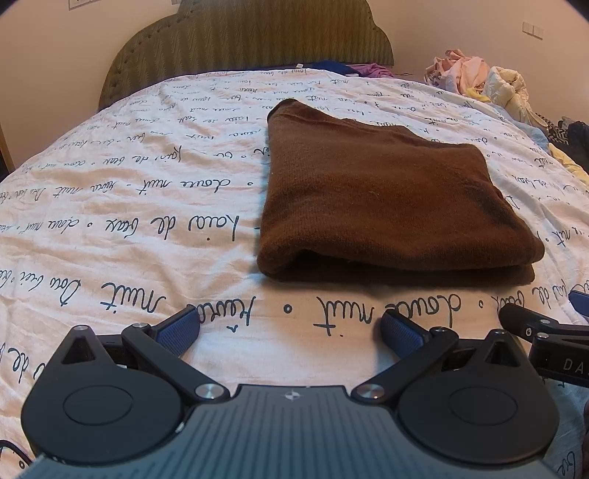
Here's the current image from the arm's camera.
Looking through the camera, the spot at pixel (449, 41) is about 137 centimetres away.
